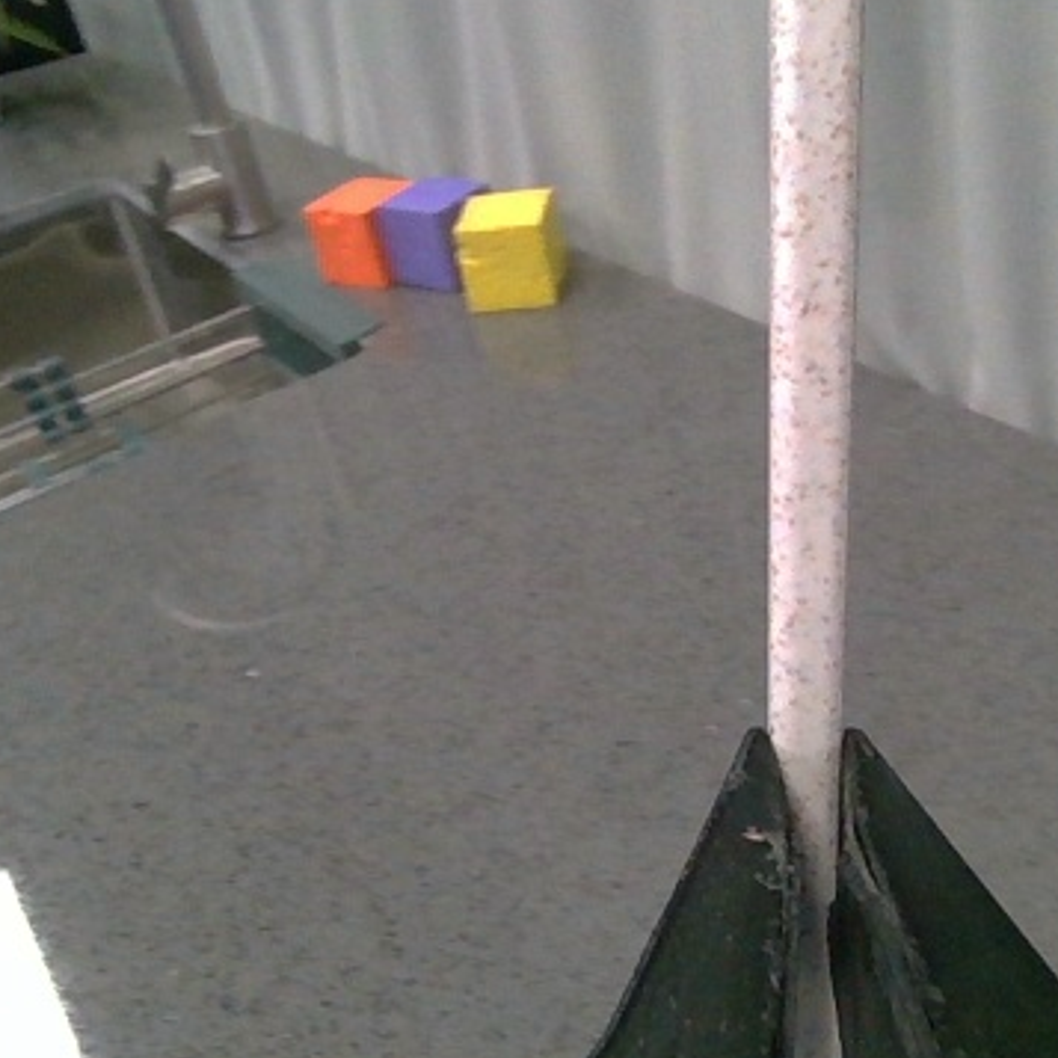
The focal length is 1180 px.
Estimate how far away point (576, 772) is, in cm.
46.0
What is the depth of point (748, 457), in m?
0.628
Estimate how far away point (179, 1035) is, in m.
0.386
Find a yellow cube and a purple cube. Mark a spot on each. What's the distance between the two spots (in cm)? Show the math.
Yellow cube: at (508, 235), depth ≈ 80.4 cm
Purple cube: at (416, 220), depth ≈ 85.3 cm
Offset across the image ≈ 7.7 cm
Depth offset = 85.3 - 80.4 = 4.9 cm
Distance = sqrt(offset across the image^2 + depth offset^2) = sqrt(7.7^2 + 4.9^2) = 9.1 cm
